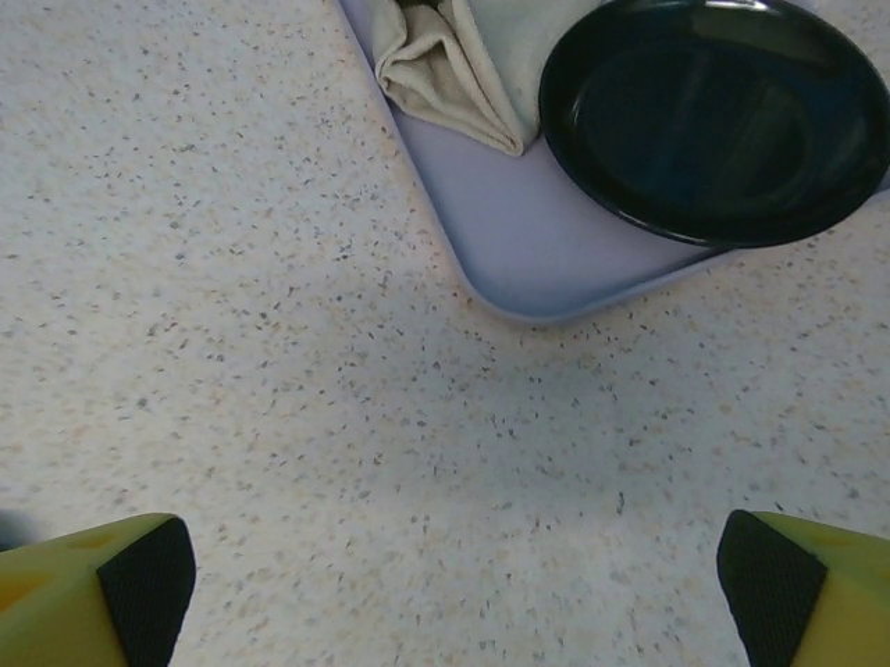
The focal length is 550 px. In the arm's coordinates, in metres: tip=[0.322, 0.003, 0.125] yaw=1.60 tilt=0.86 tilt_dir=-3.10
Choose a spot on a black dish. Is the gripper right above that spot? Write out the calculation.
Black dish: pixel (709, 117)
Spot straight below the gripper: (458, 556)
Gap right in the image ≈ 0.116 m
Gap up in the image ≈ 0.185 m
Image right, in the arm's axes = (cos(yaw), sin(yaw)) = (cos(1.60), sin(1.60)) = (-0.029, 1.000)
Image up, in the arm's axes = (-sin(yaw), cos(yaw)) = (-1.000, -0.029)
Move = gap right × image right + gap up × image up = 0.116 × (-0.029, 1.000) + 0.185 × (-1.000, -0.029) = (-0.188, 0.111) m
New position = tip + move = (0.322, 0.003) + (-0.188, 0.111) = (0.134, 0.114) m
Length of the move = √((-0.188)² + 0.111²) = 0.218 m
Lined up (within 0.02 m)? 0.218 ≥ 0.02, so no
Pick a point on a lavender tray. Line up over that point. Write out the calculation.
Lavender tray: pixel (556, 250)
Spot straight below the gripper: (458, 556)
Gap right in the image ≈ 0.044 m
Gap up in the image ≈ 0.123 m
Image right, in the arm's axes = (cos(yaw), sin(yaw)) = (cos(1.60), sin(1.60)) = (-0.029, 1.000)
Image up, in the arm's axes = (-sin(yaw), cos(yaw)) = (-1.000, -0.029)
Move = gap right × image right + gap up × image up = 0.044 × (-0.029, 1.000) + 0.123 × (-1.000, -0.029) = (-0.124, 0.040) m
New position = tip + move = (0.322, 0.003) + (-0.124, 0.040) = (0.198, 0.043) m
Length of the move = √((-0.124)² + 0.040²) = 0.130 m
Lined up already (within 0.02 m)? 0.130 ≥ 0.02, so no
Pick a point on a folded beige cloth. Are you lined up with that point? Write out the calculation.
Folded beige cloth: pixel (459, 63)
Spot straight below the gripper: (458, 556)
Gap right in the image ≈ 0.003 m
Gap up in the image ≈ 0.197 m
Image right, in the arm's axes = (cos(yaw), sin(yaw)) = (cos(1.60), sin(1.60)) = (-0.029, 1.000)
Image up, in the arm's axes = (-sin(yaw), cos(yaw)) = (-1.000, -0.029)
Move = gap right × image right + gap up × image up = 0.003 × (-0.029, 1.000) + 0.197 × (-1.000, -0.029) = (-0.197, -0.003) m
New position = tip + move = (0.322, 0.003) + (-0.197, -0.003) = (0.125, 0.000) m
Length of the move = √((-0.197)² + (-0.003)²) = 0.197 m
Lined up (within 0.02 m)? 0.197 ≥ 0.02, so no
